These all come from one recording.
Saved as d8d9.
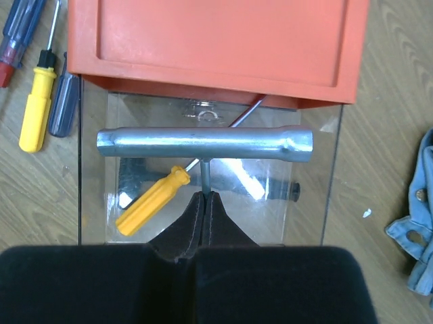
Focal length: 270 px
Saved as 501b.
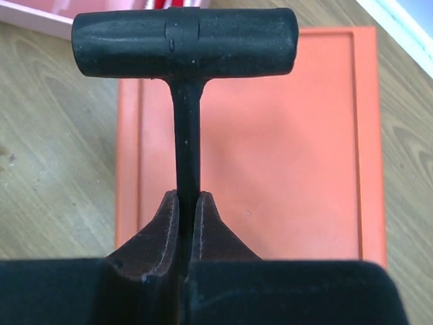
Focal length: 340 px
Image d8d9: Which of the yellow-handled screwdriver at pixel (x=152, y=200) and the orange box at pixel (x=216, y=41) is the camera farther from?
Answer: yellow-handled screwdriver
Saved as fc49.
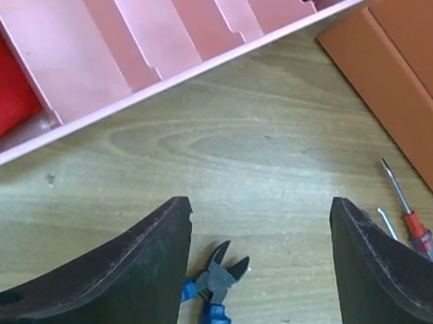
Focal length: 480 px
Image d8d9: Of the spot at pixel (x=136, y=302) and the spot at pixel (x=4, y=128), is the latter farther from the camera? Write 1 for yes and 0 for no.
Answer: 1
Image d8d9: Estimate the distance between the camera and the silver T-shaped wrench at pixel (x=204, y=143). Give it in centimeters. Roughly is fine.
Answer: 12
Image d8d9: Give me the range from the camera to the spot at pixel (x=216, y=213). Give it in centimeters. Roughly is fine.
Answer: 11
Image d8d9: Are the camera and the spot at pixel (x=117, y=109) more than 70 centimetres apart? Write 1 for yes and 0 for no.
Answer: 0
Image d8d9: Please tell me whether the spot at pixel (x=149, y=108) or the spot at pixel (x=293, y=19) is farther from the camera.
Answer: spot at pixel (x=149, y=108)
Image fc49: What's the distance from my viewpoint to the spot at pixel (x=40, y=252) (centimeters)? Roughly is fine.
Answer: 33
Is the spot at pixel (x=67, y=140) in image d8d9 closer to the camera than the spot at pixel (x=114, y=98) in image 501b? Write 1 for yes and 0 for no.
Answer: 1
